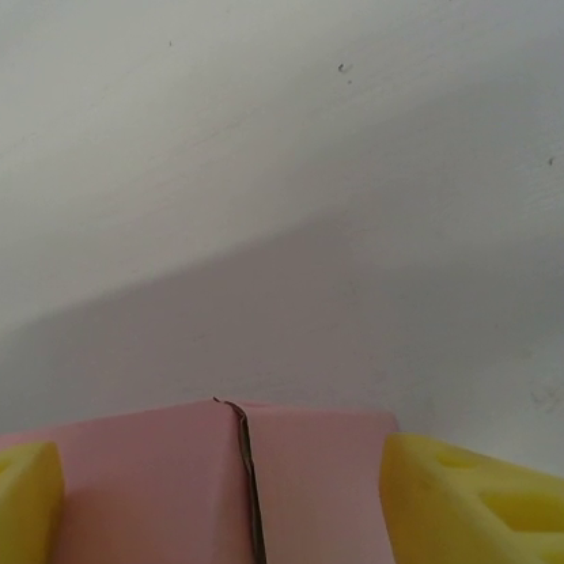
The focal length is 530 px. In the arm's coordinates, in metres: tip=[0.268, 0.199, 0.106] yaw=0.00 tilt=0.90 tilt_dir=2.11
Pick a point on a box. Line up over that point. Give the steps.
Box: pixel (167, 489)
Spot straight below the gripper: (216, 459)
Gap right in the picture ≈ -0.006 m
Gap up in the picture ≈ -0.005 m
Picture right, in the arm's axes = (cos(yaw), sin(yaw)) = (cos(0.00), sin(0.00)) = (1.000, 0.000)
Picture up, in the arm's axes = (-sin(yaw), cos(yaw)) = (0.000, 1.000)
Move = gap right · picture right + gap up · picture up = -0.006 · (1.000, 0.000) + (-0.005) · (0.000, 1.000) = (-0.006, -0.005) m
Target = tip + move = (0.268, 0.199) + (-0.006, -0.005) = (0.262, 0.194) m
Length of the move = √((-0.006)² + (-0.005)²) = 0.008 m
Already lined up (within 0.02 m)? 0.008 < 0.02, so yes
